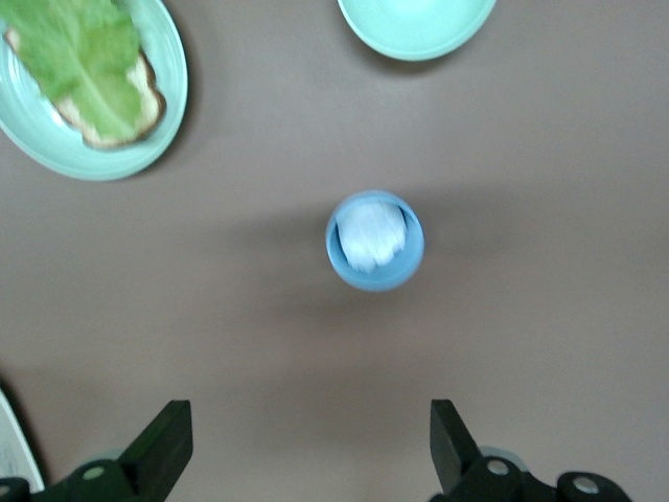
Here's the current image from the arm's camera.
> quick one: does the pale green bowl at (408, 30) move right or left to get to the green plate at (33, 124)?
left
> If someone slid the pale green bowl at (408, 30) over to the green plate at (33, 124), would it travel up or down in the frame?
down
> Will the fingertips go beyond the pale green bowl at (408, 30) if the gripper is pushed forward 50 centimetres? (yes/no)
yes
